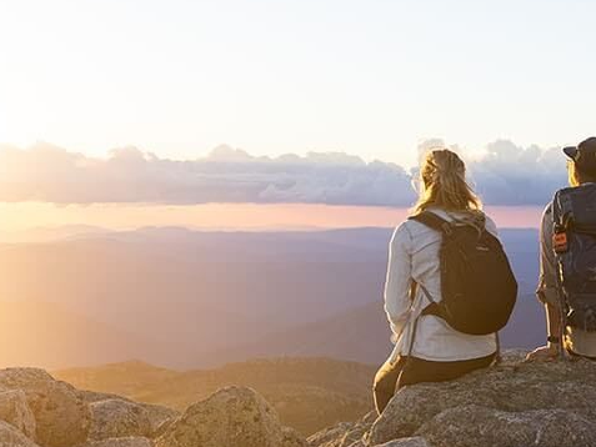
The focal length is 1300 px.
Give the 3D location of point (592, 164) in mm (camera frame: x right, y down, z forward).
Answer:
(2040, -422, 8892)

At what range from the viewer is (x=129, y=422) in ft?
35.2

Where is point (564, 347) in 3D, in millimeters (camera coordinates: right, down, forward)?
(1944, 912, 9382)

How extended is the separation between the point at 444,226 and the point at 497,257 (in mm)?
427

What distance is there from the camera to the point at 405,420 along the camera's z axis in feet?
28.2

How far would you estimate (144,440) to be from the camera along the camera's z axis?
9281 mm

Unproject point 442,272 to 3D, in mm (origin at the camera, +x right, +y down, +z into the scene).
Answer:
(973, 331, 8744)

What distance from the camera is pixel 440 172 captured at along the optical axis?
8.94m

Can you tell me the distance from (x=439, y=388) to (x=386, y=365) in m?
0.74

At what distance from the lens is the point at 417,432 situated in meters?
8.42

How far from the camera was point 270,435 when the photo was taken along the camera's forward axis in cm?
998

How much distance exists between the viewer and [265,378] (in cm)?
4419

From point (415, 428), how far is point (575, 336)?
5.17 feet

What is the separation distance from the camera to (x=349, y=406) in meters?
32.7

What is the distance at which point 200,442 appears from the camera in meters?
9.91
